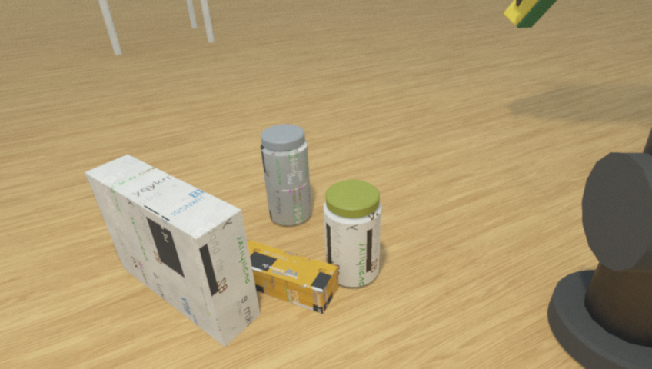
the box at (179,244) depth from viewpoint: 0.399 meters
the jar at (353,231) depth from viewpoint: 0.465 meters
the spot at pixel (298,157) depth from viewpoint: 0.573 meters
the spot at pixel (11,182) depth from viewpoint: 0.781 meters
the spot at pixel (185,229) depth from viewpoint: 0.379 meters
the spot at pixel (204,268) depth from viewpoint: 0.388 meters
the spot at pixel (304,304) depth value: 0.491 meters
